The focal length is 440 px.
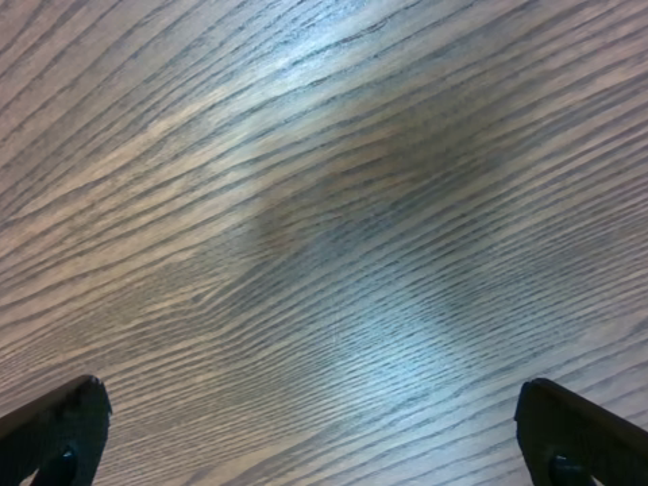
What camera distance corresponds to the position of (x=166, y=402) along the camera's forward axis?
22.6 centimetres

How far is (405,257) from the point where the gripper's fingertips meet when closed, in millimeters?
102

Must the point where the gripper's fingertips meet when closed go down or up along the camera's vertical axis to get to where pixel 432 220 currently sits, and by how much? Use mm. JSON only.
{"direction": "up", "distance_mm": 44}

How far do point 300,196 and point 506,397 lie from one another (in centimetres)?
13.3

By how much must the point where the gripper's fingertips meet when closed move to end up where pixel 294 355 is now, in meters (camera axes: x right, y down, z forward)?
(-0.011, 0.019, 0.113)

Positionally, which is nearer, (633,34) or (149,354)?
(633,34)

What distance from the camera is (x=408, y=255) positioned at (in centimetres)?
18.5

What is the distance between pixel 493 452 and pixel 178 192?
19.4 centimetres

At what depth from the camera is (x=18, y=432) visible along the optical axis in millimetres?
66

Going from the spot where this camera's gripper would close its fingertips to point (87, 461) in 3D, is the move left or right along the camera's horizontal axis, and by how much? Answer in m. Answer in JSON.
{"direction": "left", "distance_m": 0.045}

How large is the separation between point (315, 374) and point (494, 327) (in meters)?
0.085

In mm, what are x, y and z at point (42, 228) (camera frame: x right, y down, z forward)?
(-131, -7, 198)

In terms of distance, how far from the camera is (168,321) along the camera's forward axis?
209 mm

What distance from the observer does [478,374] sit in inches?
7.94

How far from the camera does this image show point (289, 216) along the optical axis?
0.605ft

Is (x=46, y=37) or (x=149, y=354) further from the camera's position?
(x=149, y=354)

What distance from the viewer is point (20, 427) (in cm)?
6.7

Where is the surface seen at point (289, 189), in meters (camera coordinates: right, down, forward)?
(-0.014, -0.022, 0.181)

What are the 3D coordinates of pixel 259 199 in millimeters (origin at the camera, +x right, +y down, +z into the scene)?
(-27, -18, 183)

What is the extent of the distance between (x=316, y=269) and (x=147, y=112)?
0.312ft

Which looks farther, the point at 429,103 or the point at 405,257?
the point at 405,257

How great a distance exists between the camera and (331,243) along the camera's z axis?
0.187 metres

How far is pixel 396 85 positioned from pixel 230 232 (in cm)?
9.1

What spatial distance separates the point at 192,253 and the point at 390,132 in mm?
100

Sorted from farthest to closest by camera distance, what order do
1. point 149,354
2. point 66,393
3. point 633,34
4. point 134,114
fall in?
point 149,354, point 134,114, point 633,34, point 66,393

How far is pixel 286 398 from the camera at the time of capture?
0.217m

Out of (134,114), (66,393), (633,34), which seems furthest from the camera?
(134,114)
